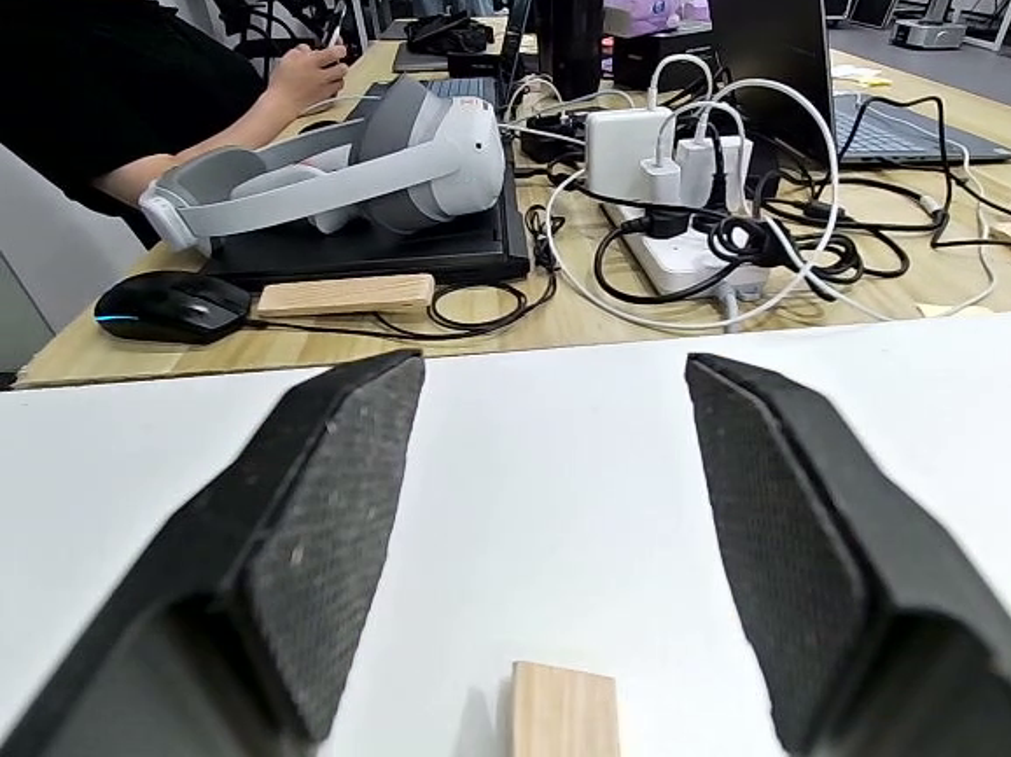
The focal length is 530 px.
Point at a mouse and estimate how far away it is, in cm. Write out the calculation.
Position in the image: (168, 306)
Edge pixels: (173, 271), (173, 343)
Span in pixels = 343 - 271 = 72 px
Physical span ≈ 5.1 cm
Depth = focal length * physical span / span in pixels = 530 * 5.1 / 72 = 37.5 cm
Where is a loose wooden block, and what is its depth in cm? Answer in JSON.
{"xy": [341, 291], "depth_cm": 36.8}
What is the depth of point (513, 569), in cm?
21.8
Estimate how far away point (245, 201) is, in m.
0.37
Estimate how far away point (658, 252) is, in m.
0.39
